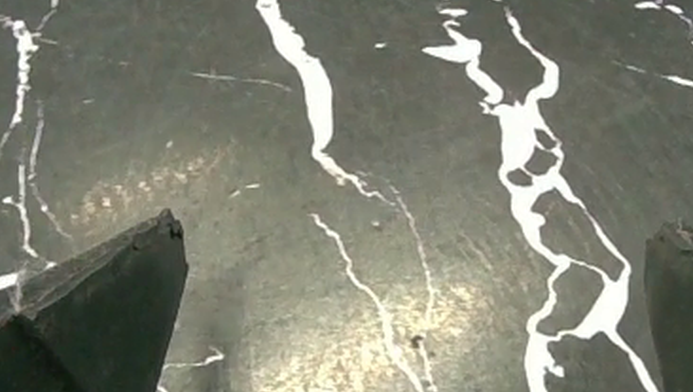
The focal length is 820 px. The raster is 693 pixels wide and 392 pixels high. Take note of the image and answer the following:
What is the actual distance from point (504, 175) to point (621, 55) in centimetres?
4.5

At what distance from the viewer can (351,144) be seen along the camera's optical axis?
19.3 centimetres

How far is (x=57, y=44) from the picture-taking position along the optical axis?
204 mm

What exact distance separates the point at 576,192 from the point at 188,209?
89mm

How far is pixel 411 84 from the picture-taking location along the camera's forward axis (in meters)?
0.20

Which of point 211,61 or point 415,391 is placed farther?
point 211,61

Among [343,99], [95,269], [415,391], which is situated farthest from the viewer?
[343,99]

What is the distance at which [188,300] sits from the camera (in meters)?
0.18

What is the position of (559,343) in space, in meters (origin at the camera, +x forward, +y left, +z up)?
(0.177, -0.047, -0.032)

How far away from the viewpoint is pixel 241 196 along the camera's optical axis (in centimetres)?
19.1

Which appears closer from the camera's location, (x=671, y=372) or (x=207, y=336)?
(x=671, y=372)

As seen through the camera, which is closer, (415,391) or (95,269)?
(95,269)

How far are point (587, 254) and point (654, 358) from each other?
0.03 m

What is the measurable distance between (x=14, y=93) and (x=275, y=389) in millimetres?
92

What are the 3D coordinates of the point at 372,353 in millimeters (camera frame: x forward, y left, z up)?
(179, -6, -33)

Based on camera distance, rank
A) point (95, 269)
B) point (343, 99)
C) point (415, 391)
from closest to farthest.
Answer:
point (95, 269), point (415, 391), point (343, 99)

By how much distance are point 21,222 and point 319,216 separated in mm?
65

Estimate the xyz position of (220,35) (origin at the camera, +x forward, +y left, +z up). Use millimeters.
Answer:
(203, 30, 39)

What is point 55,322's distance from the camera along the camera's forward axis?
0.348ft

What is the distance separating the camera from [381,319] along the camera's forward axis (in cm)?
18.1

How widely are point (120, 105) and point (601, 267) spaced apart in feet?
0.39

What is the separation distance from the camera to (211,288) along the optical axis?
0.606 feet

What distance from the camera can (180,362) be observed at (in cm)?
18.0
